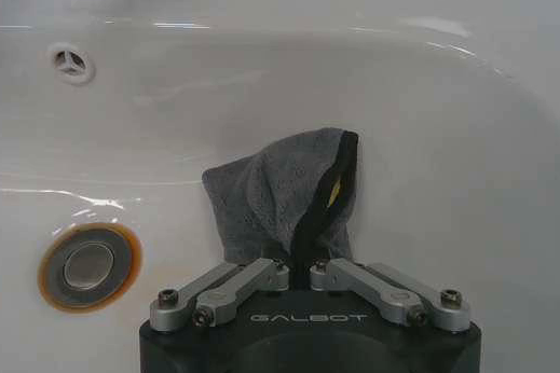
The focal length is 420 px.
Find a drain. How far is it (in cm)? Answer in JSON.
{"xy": [90, 266], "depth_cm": 30.6}
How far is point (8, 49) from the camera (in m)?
0.258
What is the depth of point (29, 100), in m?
0.293
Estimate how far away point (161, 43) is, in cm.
24.3
